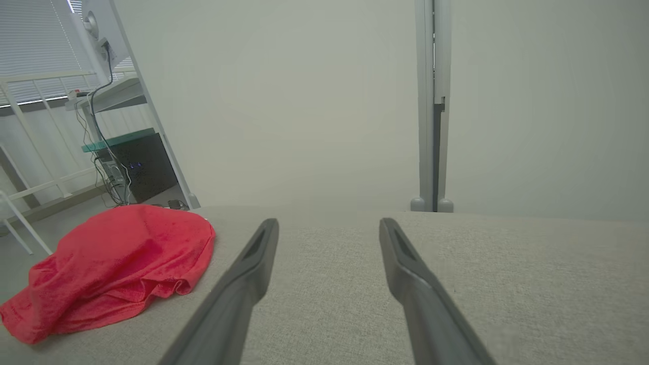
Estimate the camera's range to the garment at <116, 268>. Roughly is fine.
30 centimetres.
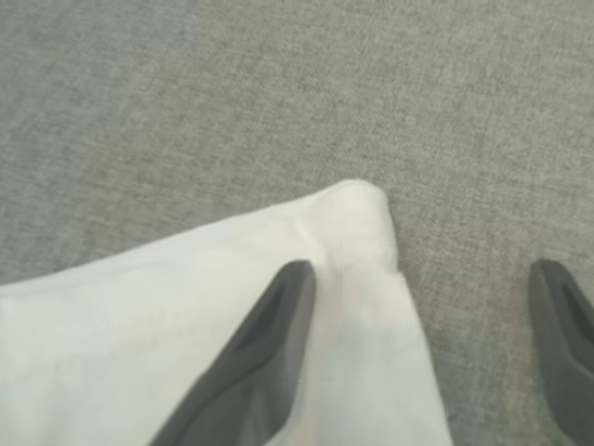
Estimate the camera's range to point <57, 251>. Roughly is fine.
13 centimetres.
